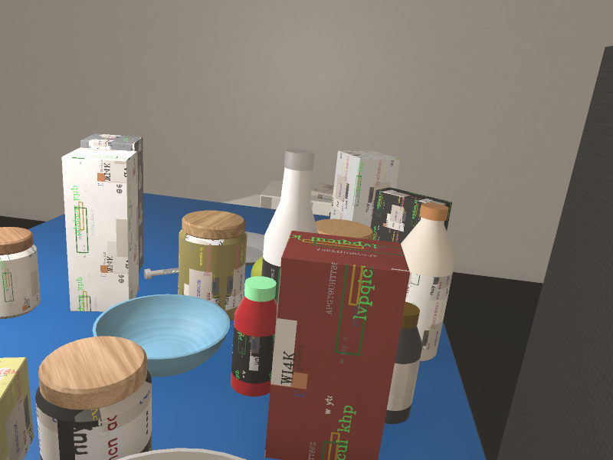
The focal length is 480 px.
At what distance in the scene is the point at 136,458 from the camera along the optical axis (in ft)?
1.039

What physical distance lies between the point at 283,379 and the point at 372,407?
0.073 metres

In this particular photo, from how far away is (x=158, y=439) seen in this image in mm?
411

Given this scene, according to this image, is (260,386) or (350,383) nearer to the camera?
(350,383)

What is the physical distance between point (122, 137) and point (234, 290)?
28.4cm

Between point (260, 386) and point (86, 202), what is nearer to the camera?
point (260, 386)

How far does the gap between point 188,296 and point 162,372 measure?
0.126 m

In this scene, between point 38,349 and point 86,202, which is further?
point 86,202

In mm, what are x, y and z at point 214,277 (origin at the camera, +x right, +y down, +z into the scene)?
(-110, 56, 575)

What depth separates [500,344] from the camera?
2.308 meters

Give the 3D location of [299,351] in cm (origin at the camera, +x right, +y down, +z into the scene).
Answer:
(-0.5, 9.3, 37.0)

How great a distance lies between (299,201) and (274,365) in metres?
0.179

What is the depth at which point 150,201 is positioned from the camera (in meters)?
1.110

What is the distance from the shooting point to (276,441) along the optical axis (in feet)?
1.300

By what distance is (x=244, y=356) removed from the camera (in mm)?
466

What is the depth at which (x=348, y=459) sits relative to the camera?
0.396 meters

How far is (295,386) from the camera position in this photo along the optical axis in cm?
38.0
